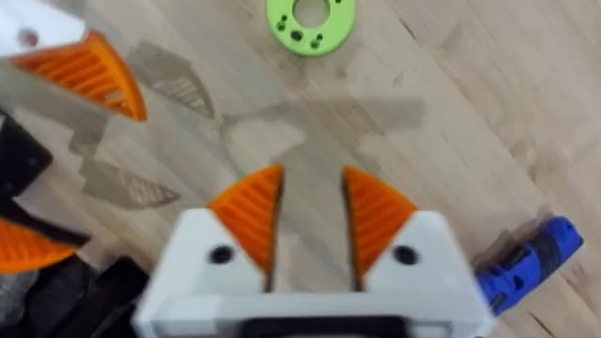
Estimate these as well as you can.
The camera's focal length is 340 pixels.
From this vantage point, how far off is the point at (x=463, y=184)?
15.8 inches.
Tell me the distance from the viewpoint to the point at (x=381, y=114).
15.1 inches.
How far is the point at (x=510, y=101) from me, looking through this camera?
15.2 inches.
